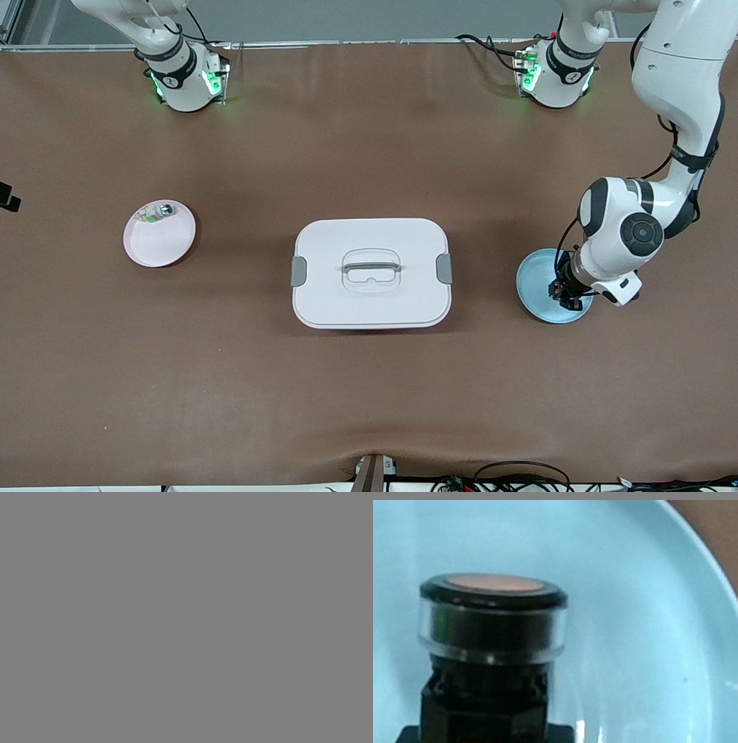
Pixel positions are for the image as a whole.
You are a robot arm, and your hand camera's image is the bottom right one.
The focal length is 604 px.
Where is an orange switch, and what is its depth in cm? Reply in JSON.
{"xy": [491, 625], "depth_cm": 12.8}
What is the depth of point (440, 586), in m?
0.135
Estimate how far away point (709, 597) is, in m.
0.163
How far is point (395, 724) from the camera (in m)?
0.178
